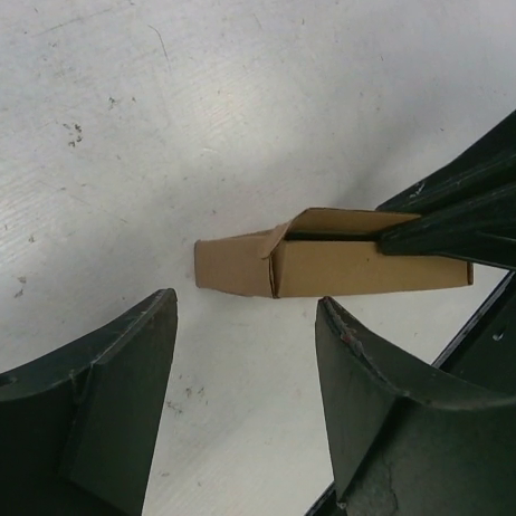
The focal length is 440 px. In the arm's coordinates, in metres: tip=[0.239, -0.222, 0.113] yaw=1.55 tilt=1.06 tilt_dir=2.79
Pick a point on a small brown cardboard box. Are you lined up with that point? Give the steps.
Small brown cardboard box: at (317, 254)
Where the gripper would land if lowered vertically: (159, 297)
Error right in the image: about 0.041 m
Error up in the image: about 0.020 m
Image right, in the arm's axes = (cos(yaw), sin(yaw)) = (cos(1.55), sin(1.55)) = (0.021, 1.000)
Image up, in the arm's axes = (-sin(yaw), cos(yaw)) = (-1.000, 0.021)
Move = error right * image right + error up * image up = 0.041 * (0.021, 1.000) + 0.020 * (-1.000, 0.021) = (-0.019, 0.041) m
Goal = tip + move = (0.239, -0.222) + (-0.019, 0.041) = (0.220, -0.181) m
Distance to move = sqrt((-0.019)^2 + 0.041^2) = 0.045 m
Lined up (within 0.02 m)? 0.045 >= 0.02, so no
